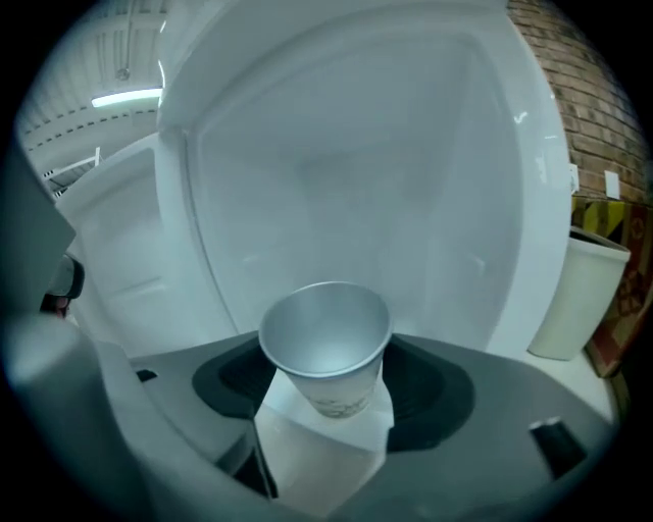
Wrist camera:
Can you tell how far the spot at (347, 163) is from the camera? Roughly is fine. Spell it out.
One hundred ninety-seven millimetres.
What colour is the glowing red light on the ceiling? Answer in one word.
White
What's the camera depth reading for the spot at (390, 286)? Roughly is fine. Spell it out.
Two hundred thirty-six millimetres.
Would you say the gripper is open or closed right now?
Partly open
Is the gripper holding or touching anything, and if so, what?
A pale cup
